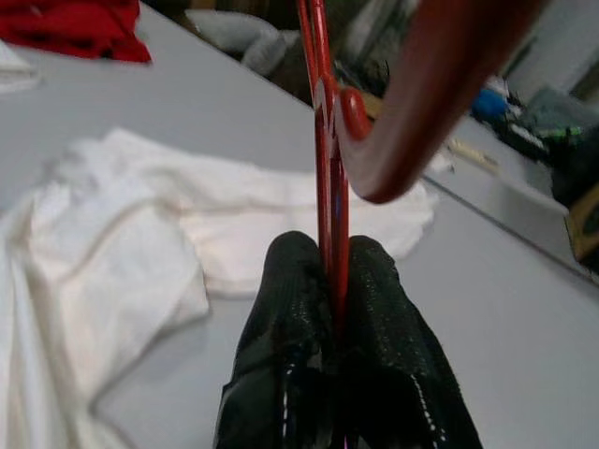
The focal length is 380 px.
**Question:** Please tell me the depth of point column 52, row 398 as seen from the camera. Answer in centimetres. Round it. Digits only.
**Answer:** 20

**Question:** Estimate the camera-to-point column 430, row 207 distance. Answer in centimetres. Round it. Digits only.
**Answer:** 56

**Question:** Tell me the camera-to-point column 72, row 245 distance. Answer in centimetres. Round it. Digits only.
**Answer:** 29

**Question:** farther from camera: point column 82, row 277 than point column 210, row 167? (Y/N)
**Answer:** N

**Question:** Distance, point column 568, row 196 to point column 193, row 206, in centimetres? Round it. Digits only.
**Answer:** 82

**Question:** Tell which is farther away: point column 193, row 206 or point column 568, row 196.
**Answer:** point column 568, row 196

